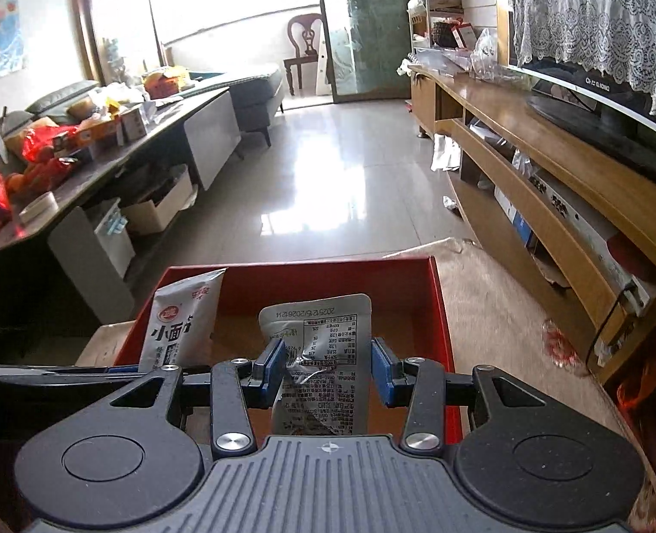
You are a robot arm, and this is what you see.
In camera coordinates, pixel column 384, row 481 has a depth of 0.04 m.
Of pixel column 82, row 274 and pixel column 418, row 172, the one with the larger depth is pixel column 418, row 172.
The camera is separated from pixel column 275, row 166 by 1.36 m.
